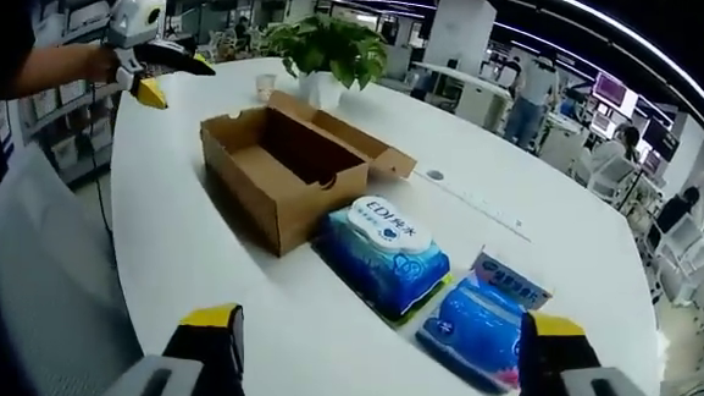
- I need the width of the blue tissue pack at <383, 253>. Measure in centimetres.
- Around 14.4cm, I'd say.
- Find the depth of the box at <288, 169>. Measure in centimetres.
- That's 46.0cm.
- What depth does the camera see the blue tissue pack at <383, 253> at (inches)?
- Estimated at 10.4in.
